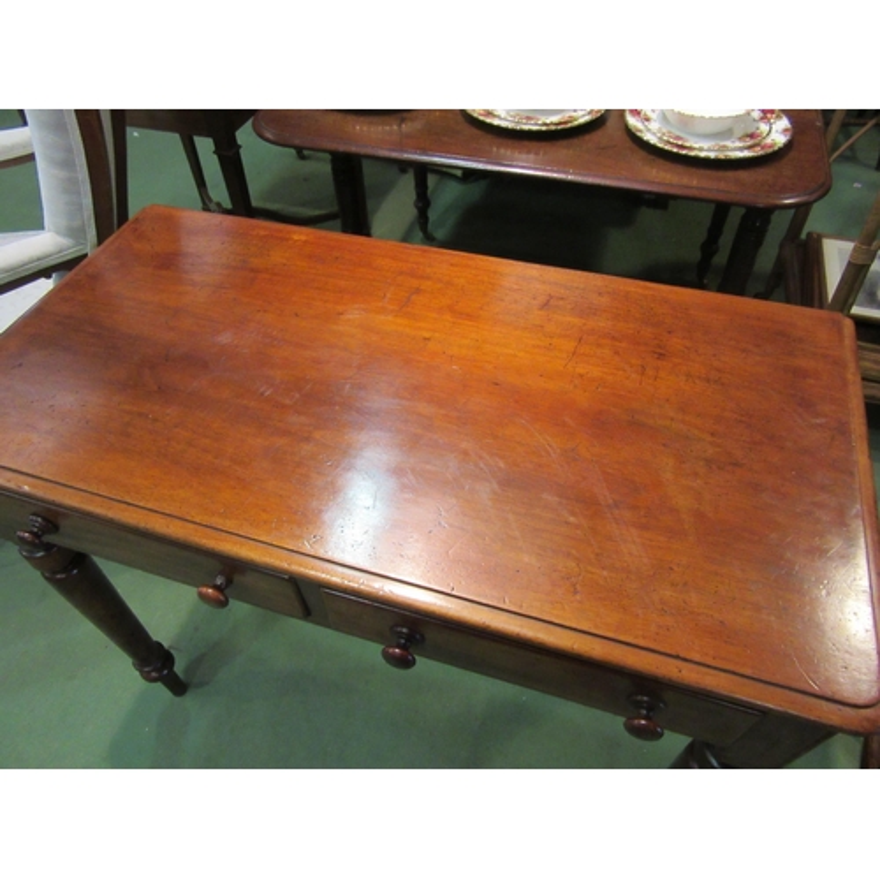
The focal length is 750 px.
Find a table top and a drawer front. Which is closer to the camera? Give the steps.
Table top: pixel (565, 152), depth ≈ 122.3 cm
Drawer front: pixel (544, 671), depth ≈ 76.0 cm
Depths: 76.0 < 122.3
Closer to the camera: drawer front
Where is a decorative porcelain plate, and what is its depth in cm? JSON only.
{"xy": [713, 145], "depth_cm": 118.7}
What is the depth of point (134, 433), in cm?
83.1
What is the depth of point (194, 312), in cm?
95.0
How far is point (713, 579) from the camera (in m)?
0.726
